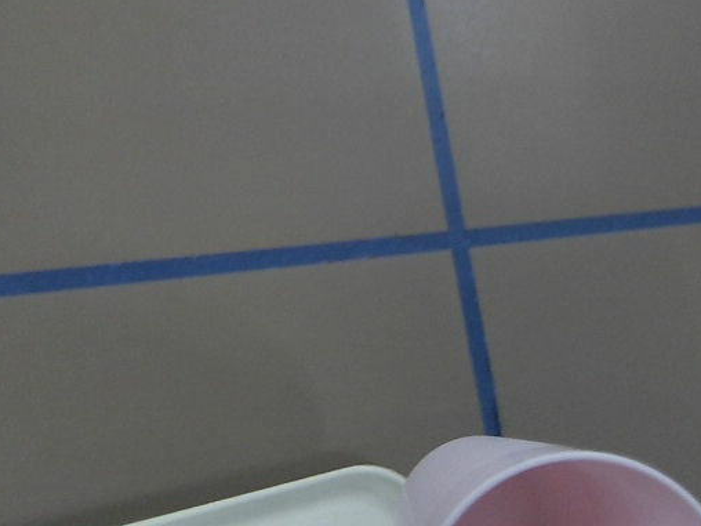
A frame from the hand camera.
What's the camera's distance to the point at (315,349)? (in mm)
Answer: 300 millimeters
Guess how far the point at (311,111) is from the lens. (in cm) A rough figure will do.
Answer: 33 centimeters
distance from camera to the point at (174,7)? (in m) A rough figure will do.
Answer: 0.32 meters
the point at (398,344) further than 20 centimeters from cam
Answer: yes
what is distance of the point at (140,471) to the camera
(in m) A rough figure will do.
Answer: 0.27 meters
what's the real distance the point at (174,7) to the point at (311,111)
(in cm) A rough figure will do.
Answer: 9 centimeters
